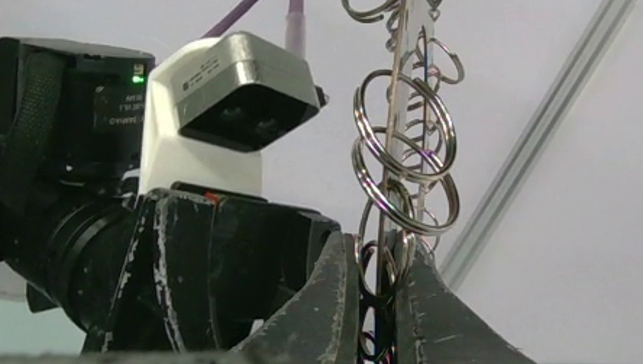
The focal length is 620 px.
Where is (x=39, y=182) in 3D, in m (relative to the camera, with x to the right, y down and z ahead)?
(-0.118, 0.000, 0.276)

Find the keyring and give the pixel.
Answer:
[401, 115]

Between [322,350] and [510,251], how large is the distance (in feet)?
2.898

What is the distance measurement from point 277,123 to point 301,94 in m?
0.017

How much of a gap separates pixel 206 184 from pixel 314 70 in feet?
1.840

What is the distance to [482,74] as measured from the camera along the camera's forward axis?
0.854m

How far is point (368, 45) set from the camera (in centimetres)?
79.0

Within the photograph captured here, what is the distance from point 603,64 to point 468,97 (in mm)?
196

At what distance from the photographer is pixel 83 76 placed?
0.865 feet

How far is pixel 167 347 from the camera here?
0.209 metres

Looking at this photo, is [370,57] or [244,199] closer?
[244,199]

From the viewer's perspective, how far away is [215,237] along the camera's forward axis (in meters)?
0.225

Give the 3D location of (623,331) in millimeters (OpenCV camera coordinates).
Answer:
(363, 180, 715)

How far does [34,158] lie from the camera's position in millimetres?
272

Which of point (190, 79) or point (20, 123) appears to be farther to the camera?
point (20, 123)

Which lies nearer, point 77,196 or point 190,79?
point 190,79

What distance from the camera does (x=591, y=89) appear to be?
33.51 inches

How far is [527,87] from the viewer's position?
88.0 cm
